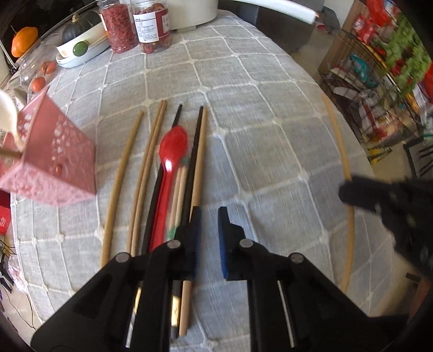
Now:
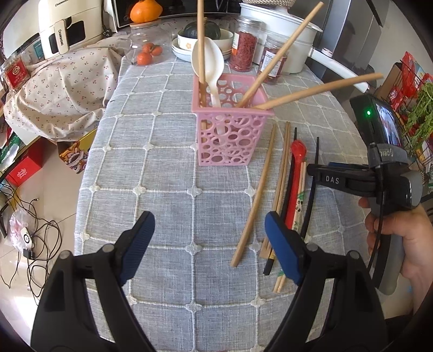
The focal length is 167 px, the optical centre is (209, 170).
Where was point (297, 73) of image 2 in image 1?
[208, 23]
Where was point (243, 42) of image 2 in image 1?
[110, 19]
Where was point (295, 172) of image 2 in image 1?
[162, 189]
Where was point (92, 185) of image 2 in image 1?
[16, 240]
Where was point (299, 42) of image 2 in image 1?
out of view
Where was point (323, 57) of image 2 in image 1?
out of view
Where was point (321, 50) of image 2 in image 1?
out of view
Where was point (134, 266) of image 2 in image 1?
on the gripper
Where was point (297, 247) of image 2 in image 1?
on the gripper
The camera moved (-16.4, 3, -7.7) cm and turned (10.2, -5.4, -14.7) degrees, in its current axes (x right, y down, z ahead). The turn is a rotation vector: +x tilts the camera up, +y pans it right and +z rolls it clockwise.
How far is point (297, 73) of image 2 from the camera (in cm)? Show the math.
In image 1: (208, 23)
Lens distortion: too large to triangulate
Estimated depth ≈ 39.0 cm
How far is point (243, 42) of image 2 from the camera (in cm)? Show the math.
In image 1: (110, 19)
Lens distortion: too large to triangulate
Estimated depth ≈ 29.2 cm
